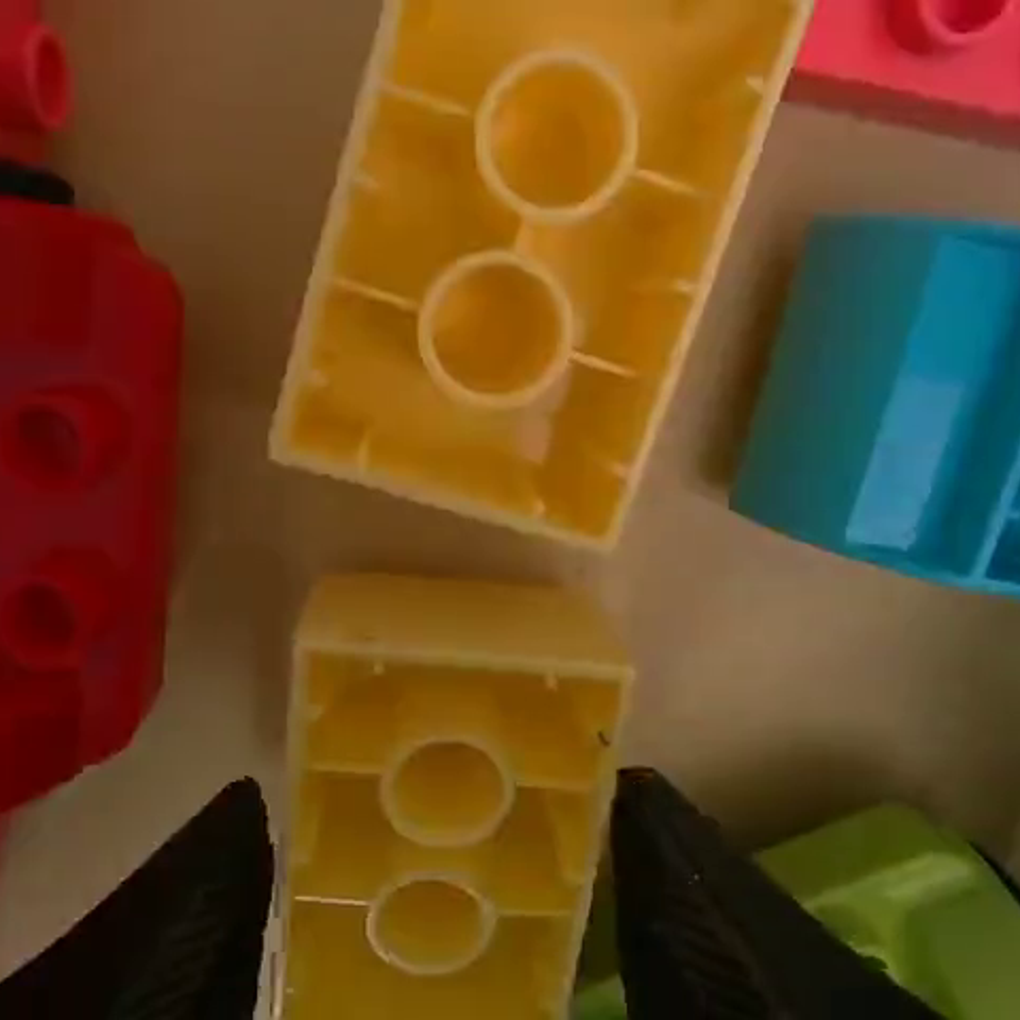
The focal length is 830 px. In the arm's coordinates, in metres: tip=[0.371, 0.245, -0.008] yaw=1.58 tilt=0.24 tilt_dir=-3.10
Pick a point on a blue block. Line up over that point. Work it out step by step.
Blue block: at (925, 404)
Spot straight below the gripper: (445, 819)
Offset right in the image ≈ 0.045 m
Offset up in the image ≈ 0.048 m
Image right, in the arm's axes = (cos(yaw), sin(yaw)) = (cos(1.58), sin(1.58)) = (-0.009, 1.000)
Image up, in the arm's axes = (-sin(yaw), cos(yaw)) = (-1.000, -0.009)
Move = offset right × image right + offset up × image up = 0.045 × (-0.009, 1.000) + 0.048 × (-1.000, -0.009) = (-0.048, 0.045) m
Target = tip + move = (0.371, 0.245) + (-0.048, 0.045) = (0.323, 0.290) m
Distance to move = √((-0.048)² + 0.045²) = 0.066 m
Lined up before moving (within 0.02 m)? 0.066 ≥ 0.02, so no
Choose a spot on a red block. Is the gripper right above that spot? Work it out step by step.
Red block: at (997, 56)
Spot straight below the gripper: (445, 819)
Offset right in the image ≈ 0.054 m
Offset up in the image ≈ 0.081 m
Image right, in the arm's axes = (cos(yaw), sin(yaw)) = (cos(1.58), sin(1.58)) = (-0.009, 1.000)
Image up, in the arm's axes = (-sin(yaw), cos(yaw)) = (-1.000, -0.009)
Move = offset right × image right + offset up × image up = 0.054 × (-0.009, 1.000) + 0.081 × (-1.000, -0.009) = (-0.081, 0.053) m
Target = tip + move = (0.371, 0.245) + (-0.081, 0.053) = (0.290, 0.298) m
Distance to move = √((-0.081)² + 0.053²) = 0.097 m
Lined up (within 0.02 m)? 0.097 ≥ 0.02, so no
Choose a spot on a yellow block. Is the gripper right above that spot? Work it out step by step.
Yellow block: at (453, 638)
Spot straight below the gripper: (445, 819)
Offset right in the image ≈ 0.001 m
Offset up in the image ≈ 0.024 m
Image right, in the arm's axes = (cos(yaw), sin(yaw)) = (cos(1.58), sin(1.58)) = (-0.009, 1.000)
Image up, in the arm's axes = (-sin(yaw), cos(yaw)) = (-1.000, -0.009)
Move = offset right × image right + offset up × image up = 0.001 × (-0.009, 1.000) + 0.024 × (-1.000, -0.009) = (-0.024, 0.001) m
Target = tip + move = (0.371, 0.245) + (-0.024, 0.001) = (0.347, 0.246) m
Distance to move = √((-0.024)² + 0.001²) = 0.024 m
Lined up (within 0.02 m)? 0.024 ≥ 0.02, so no
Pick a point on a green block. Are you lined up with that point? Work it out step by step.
Green block: at (910, 914)
Spot straight below the gripper: (445, 819)
Offset right in the image ≈ 0.055 m
Offset up in the image ≈ -0.013 m
Image right, in the arm's axes = (cos(yaw), sin(yaw)) = (cos(1.58), sin(1.58)) = (-0.009, 1.000)
Image up, in the arm's axes = (-sin(yaw), cos(yaw)) = (-1.000, -0.009)
Move = offset right × image right + offset up × image up = 0.055 × (-0.009, 1.000) + (-0.013) × (-1.000, -0.009) = (0.013, 0.055) m
Target = tip + move = (0.371, 0.245) + (0.013, 0.055) = (0.384, 0.300) m
Distance to move = √(0.013² + 0.055²) = 0.057 m
Lined up (within 0.02 m)? 0.057 ≥ 0.02, so no
